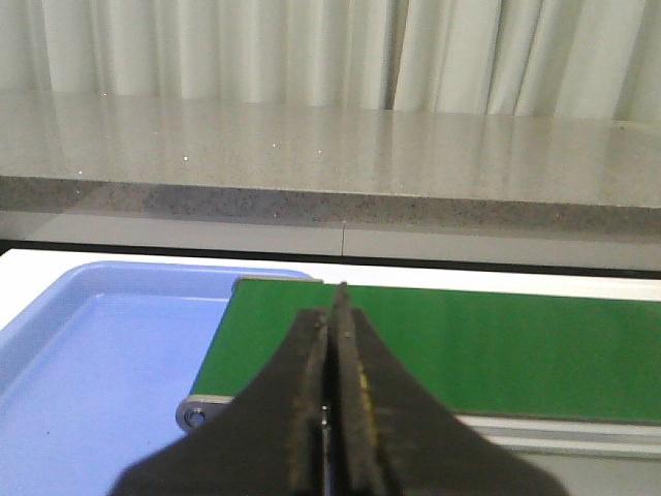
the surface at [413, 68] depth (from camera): 114 centimetres.
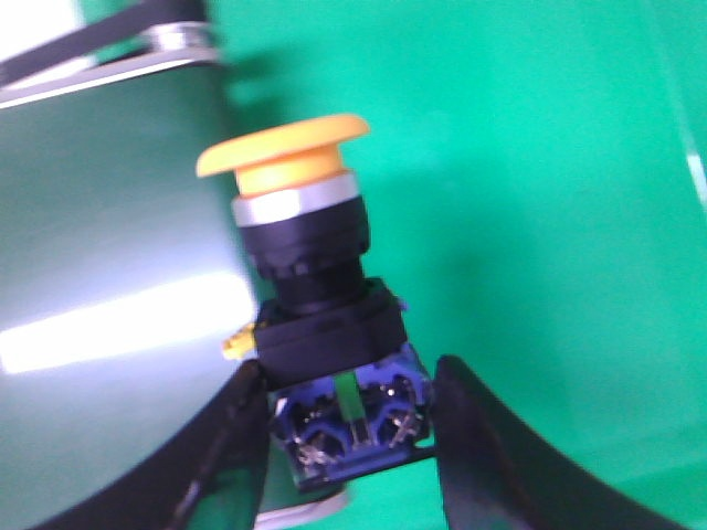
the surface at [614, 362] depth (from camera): 25 centimetres.
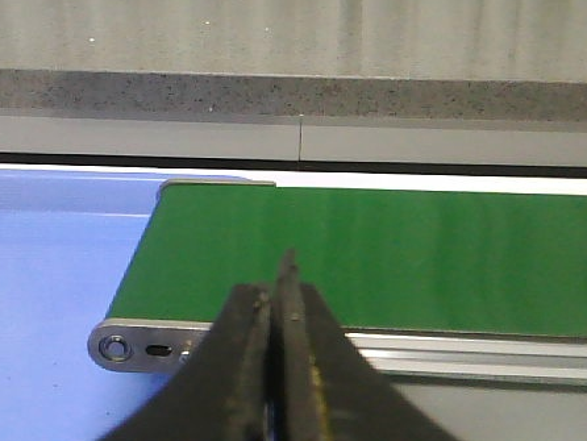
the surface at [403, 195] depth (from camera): 43 centimetres.
